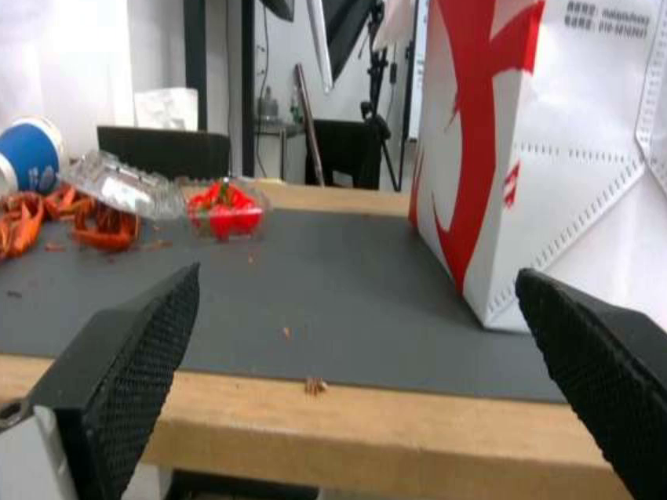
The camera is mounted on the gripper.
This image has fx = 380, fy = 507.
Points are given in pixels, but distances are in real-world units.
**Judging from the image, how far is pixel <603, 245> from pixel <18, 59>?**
105.8cm

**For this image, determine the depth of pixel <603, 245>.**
25.0cm

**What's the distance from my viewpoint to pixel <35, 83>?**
80.5cm

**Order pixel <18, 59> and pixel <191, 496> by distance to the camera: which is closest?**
pixel <18, 59>

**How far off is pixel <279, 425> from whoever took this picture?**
17.3cm

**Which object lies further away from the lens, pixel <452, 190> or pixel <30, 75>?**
pixel <30, 75>

